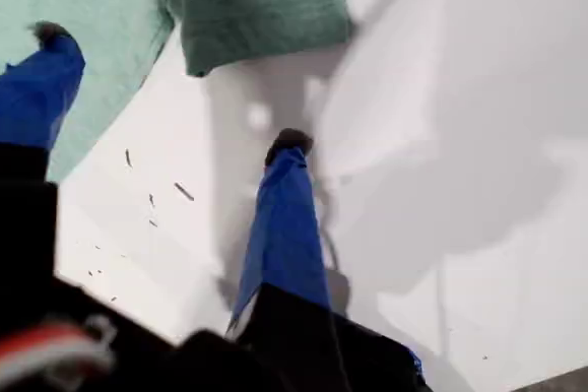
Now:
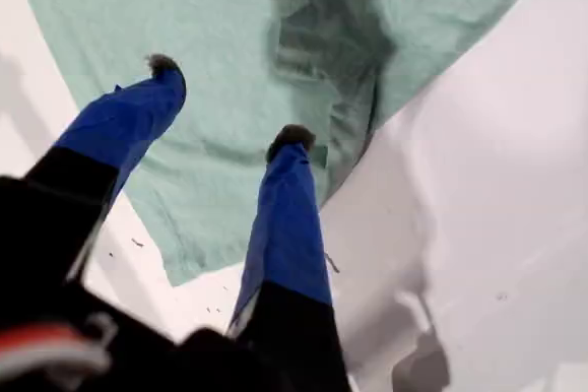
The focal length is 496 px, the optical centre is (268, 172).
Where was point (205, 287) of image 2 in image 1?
[71, 244]
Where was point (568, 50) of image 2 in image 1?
out of view
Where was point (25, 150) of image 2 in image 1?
out of view
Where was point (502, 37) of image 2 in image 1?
out of view
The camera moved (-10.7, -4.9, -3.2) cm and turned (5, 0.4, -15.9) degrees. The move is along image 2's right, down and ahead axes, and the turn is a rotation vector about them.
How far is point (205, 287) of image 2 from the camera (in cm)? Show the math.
Same point in image 1: (71, 244)
Lens distortion: small
Without the rotation = (71, 244) rotated by (-5, -0.4, 15.9) degrees = (46, 230)
Parallax in x = 46 - 205 = -159 px
Pixels from centre = 46 - 268 = -222 px
Depth = (focal length · move right - pixels from centre · move ahead) / parallax = (496 · (-10.7) - (-222) · (-3.2)) / (-159) = (-5307.2 - 710.4) / (-159) = -6017.6 / (-159) = 37.8 cm
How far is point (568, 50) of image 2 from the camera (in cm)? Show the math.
Same point in image 1: out of view, so can't triangulate
Depth by eye ≈ 24.9 cm
